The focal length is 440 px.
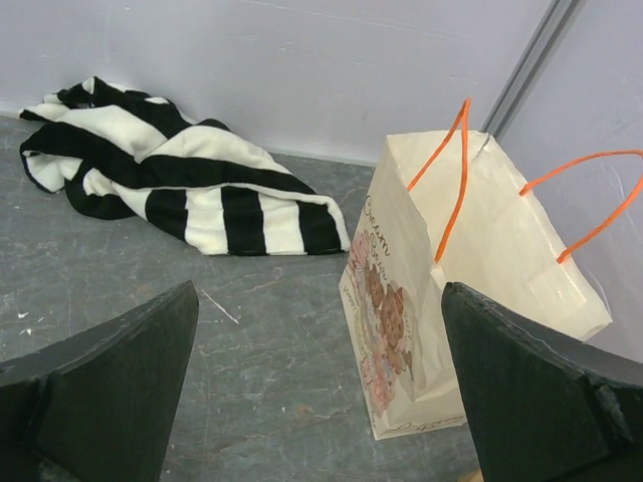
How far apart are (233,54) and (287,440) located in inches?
21.48

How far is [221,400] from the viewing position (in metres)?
0.494

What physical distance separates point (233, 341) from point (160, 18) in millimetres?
470

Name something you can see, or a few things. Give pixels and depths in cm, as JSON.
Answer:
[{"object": "upright paper bag", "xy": [492, 240], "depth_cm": 41.4}, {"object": "striped cloth", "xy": [190, 191], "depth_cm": 65.0}]

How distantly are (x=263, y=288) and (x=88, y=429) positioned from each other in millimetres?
512

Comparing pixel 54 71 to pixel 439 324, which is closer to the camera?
pixel 439 324

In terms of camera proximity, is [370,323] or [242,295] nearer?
[370,323]

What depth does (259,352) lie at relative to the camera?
0.536 metres

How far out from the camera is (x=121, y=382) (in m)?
0.093

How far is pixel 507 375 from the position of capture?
0.097m

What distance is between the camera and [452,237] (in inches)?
17.93

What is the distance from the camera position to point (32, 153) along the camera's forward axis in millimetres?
631

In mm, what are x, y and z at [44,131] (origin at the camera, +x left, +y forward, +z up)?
(392, 613, 156)

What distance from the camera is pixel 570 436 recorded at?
73 mm

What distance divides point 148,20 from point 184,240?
1.062ft

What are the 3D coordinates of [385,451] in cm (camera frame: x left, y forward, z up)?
(-7.2, 48.8, -23.8)

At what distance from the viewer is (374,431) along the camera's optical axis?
0.492 m

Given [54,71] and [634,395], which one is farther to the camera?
[54,71]
